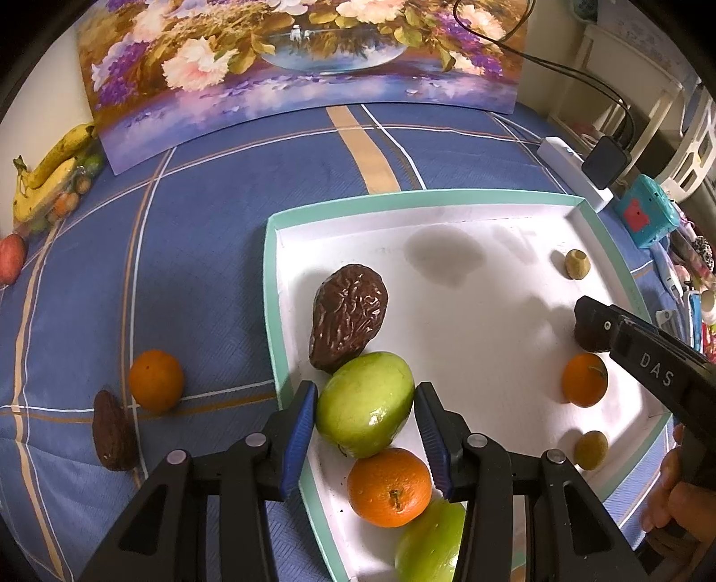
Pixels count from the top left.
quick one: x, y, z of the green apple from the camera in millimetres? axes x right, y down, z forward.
(1, 33, 99)

